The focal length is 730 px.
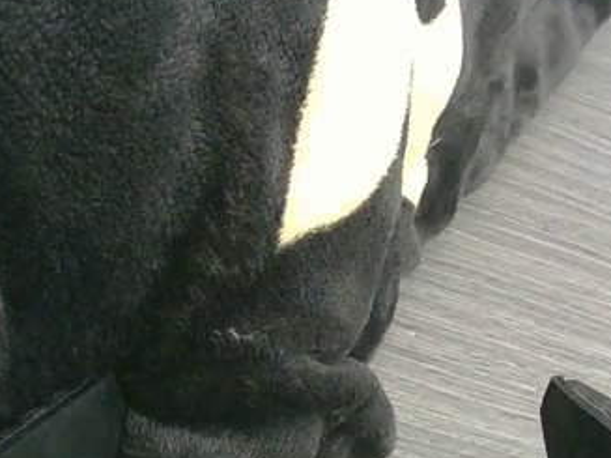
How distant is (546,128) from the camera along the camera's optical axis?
358mm

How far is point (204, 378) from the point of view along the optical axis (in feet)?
0.434

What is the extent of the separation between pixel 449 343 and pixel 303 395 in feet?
0.494

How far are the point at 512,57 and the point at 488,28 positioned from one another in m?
0.034

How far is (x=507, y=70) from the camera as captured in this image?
10.86 inches

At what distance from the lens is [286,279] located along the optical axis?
0.133m

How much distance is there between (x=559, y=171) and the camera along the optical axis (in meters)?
0.345

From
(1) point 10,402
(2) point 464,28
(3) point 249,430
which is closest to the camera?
(1) point 10,402

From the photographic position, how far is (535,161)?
1.128 feet

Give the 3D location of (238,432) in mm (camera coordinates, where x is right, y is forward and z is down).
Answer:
(-13, 138, 39)

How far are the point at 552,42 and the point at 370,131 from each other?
0.619 ft

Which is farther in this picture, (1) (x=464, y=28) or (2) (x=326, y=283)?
(1) (x=464, y=28)

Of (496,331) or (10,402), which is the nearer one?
(10,402)

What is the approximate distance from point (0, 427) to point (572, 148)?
30.9 centimetres

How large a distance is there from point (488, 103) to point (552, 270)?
0.089 m

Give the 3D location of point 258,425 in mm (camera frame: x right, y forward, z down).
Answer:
(-9, 140, 38)

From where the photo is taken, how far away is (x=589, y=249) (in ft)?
1.064

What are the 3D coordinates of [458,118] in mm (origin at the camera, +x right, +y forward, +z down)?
(52, 251, -37)

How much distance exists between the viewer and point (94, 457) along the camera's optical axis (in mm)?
129

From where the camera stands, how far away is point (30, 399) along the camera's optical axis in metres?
0.113

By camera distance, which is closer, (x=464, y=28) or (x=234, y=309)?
(x=234, y=309)

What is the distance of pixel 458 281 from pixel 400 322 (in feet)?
0.112

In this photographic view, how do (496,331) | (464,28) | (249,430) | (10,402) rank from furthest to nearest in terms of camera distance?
(496,331), (464,28), (249,430), (10,402)
